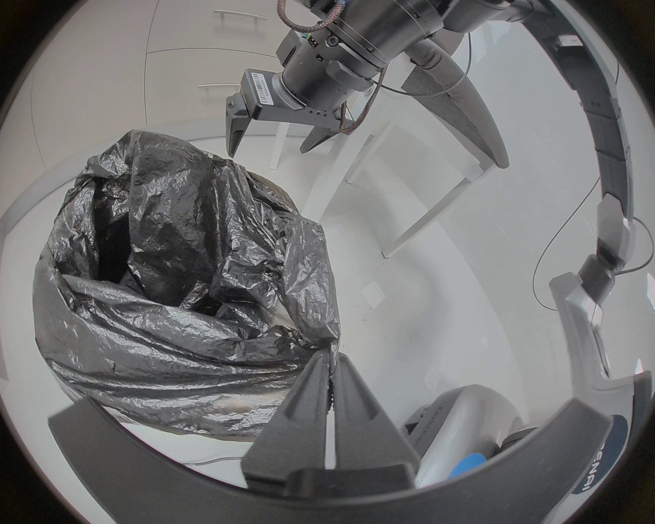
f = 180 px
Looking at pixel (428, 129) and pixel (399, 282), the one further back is pixel (399, 282).
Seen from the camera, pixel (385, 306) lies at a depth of 496 mm.
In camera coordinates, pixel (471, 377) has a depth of 507 mm.
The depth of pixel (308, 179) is 620 mm.
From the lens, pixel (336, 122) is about 138 mm away.
